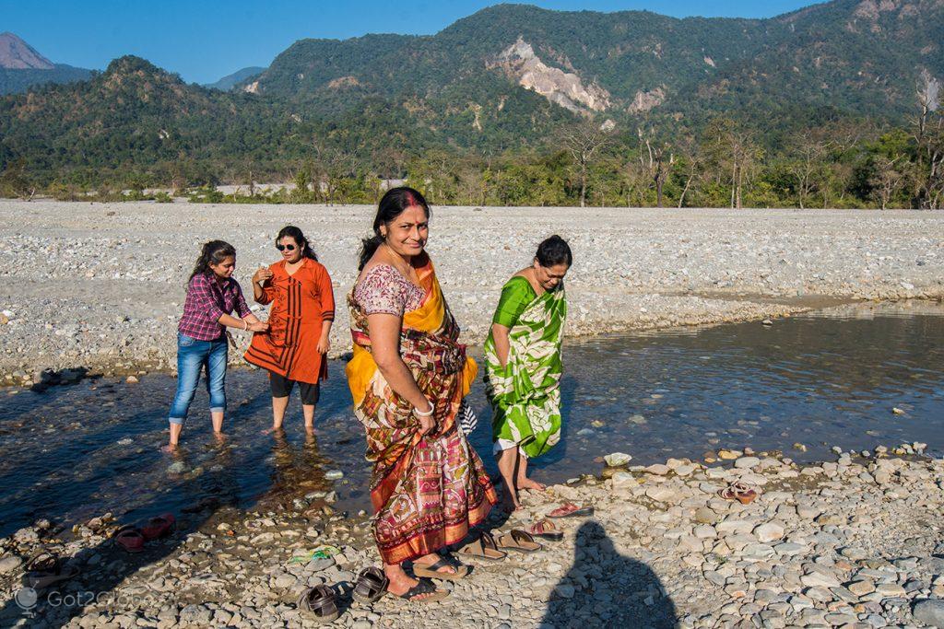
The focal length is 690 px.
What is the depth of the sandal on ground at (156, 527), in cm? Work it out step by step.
Opposite edges: (141, 532), (175, 522)
True size ≈ 21.4 cm
Size in pixels = √((175 - 141)² + (532 - 522)²) = 35 px
Depth = focal length × true size / size in pixels = 690 × 21.4 / 35 = 421.9 cm
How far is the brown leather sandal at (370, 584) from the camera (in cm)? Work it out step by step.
Opposite edges: (370, 566), (370, 603)
True size ≈ 18.4 cm
Size in pixels = 603 - 566 = 37 px
Depth = focal length × true size / size in pixels = 690 × 18.4 / 37 = 343.1 cm
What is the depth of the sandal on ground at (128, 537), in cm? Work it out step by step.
Opposite edges: (115, 539), (145, 539)
True size ≈ 17.5 cm
Size in pixels = 145 - 115 = 30 px
Depth = focal length × true size / size in pixels = 690 × 17.5 / 30 = 402.5 cm
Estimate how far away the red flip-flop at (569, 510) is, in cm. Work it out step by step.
Opposite edges: (545, 514), (593, 510)
True size ≈ 31.5 cm
Size in pixels = √((593 - 545)² + (514 - 510)²) = 48 px
Depth = focal length × true size / size in pixels = 690 × 31.5 / 48 = 452.8 cm
